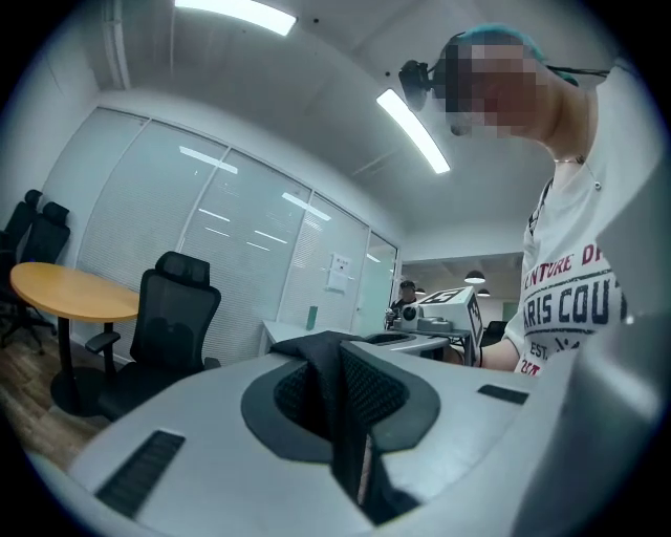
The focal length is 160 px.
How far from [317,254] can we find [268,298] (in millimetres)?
713

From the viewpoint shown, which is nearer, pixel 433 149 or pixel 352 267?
pixel 433 149

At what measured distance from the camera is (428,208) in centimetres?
267.8

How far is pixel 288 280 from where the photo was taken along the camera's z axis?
61.79 inches

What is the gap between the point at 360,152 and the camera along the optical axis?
2140mm

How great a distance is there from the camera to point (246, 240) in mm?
1349

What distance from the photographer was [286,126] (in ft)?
5.19

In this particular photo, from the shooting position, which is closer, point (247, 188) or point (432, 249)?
point (247, 188)

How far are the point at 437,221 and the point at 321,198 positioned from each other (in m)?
2.15

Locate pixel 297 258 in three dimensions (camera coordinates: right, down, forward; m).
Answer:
(-0.405, -0.079, 1.637)

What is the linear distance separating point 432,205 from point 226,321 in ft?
11.56

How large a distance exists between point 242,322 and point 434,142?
2529 millimetres

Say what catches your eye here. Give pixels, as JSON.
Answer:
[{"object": "strap", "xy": [339, 414]}, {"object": "chair", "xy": [169, 327]}]

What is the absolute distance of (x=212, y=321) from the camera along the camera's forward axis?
1.12m

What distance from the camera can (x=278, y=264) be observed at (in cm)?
151.9

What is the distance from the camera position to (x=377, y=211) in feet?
8.22

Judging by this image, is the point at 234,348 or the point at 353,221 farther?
the point at 353,221

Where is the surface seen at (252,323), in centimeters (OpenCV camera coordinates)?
(-78.1, 54.0, 133.1)
